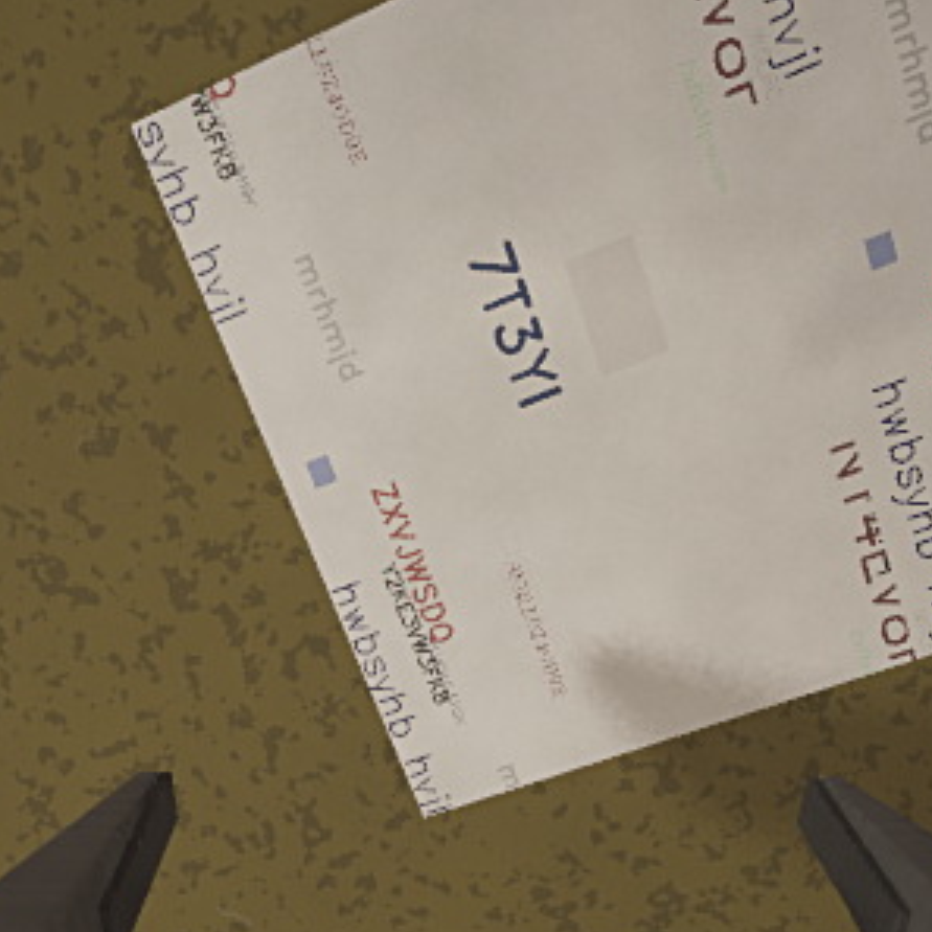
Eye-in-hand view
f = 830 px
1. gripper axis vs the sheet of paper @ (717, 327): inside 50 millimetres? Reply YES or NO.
NO.
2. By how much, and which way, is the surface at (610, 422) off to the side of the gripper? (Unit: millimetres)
Right: 40 millimetres.
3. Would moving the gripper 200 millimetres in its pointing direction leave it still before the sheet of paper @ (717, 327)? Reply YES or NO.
NO.
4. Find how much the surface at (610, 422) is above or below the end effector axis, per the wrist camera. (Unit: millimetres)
Up: 29 millimetres.
